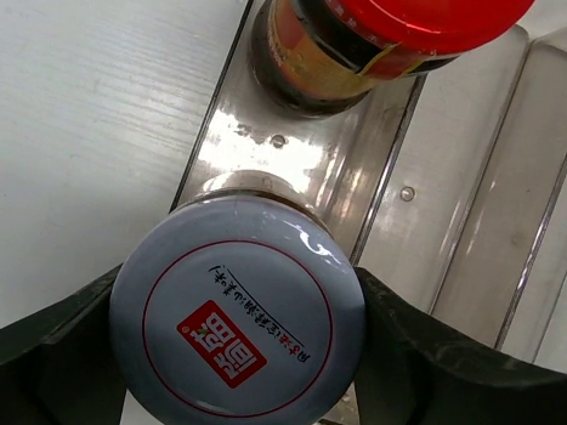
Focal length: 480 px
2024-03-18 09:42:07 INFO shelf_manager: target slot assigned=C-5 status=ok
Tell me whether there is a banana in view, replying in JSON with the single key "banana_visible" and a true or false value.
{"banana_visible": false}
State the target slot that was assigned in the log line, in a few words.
Slot C-5
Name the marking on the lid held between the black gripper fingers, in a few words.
Red rectangle with white characters
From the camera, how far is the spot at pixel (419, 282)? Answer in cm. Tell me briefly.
27.7 cm or so.
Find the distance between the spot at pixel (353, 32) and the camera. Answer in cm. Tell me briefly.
About 12.4 cm.
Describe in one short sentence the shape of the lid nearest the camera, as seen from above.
The lid is round.
